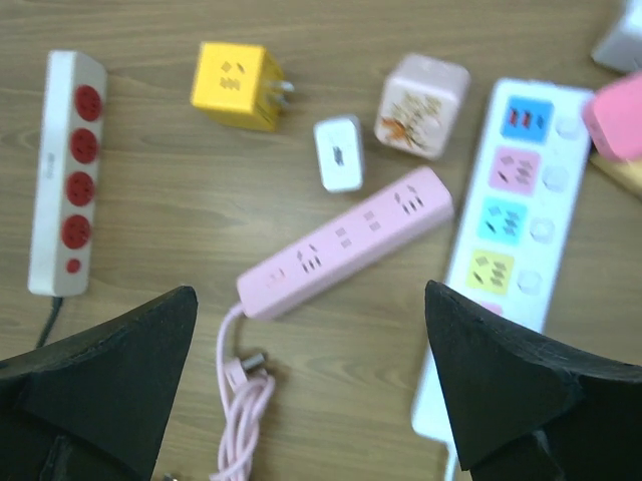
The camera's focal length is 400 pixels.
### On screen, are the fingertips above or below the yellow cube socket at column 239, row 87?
Below.

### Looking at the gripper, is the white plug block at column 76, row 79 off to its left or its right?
left

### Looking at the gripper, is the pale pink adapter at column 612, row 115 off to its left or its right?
right

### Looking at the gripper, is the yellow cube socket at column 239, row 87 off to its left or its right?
left

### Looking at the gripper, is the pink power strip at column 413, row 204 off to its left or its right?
right

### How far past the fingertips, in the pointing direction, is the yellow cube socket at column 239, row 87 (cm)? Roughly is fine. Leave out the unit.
23

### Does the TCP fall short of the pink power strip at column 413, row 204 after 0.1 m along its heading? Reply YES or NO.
YES.

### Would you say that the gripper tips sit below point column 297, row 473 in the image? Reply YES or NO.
NO.

